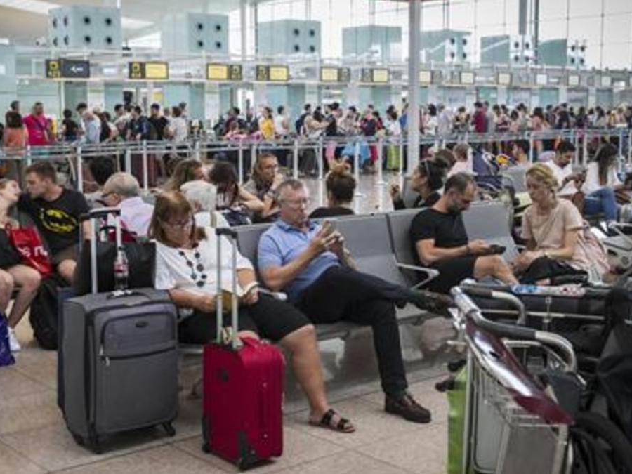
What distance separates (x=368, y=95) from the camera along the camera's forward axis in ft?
98.5

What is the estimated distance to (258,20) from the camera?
41.0 metres

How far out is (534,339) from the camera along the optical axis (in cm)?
303

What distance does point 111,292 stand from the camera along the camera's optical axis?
4.64 meters

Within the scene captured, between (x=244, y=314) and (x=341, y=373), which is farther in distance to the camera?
(x=341, y=373)

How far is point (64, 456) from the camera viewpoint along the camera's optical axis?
4.39 metres

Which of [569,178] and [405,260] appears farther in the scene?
[569,178]

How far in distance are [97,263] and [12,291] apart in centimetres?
171

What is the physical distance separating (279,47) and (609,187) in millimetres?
16784

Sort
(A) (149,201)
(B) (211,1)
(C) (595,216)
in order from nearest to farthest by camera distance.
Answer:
(A) (149,201), (C) (595,216), (B) (211,1)

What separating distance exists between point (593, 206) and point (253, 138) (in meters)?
9.95

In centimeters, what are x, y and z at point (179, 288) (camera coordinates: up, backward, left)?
(-27, -483, 71)

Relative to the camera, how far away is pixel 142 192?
920 cm

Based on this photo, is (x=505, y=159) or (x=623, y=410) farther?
(x=505, y=159)

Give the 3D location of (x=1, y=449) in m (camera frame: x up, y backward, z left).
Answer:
(-1.02, -4.47, 1.52)

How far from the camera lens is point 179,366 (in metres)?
4.85

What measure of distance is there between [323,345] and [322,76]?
724 inches

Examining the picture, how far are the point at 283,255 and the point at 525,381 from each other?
286 cm

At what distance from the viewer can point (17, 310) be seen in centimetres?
636

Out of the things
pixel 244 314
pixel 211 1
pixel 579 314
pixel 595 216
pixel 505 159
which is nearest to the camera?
pixel 579 314

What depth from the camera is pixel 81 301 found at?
4.42m

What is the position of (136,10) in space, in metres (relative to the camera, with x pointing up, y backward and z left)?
(9.50, -38.96, 7.51)

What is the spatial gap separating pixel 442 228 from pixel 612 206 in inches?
156
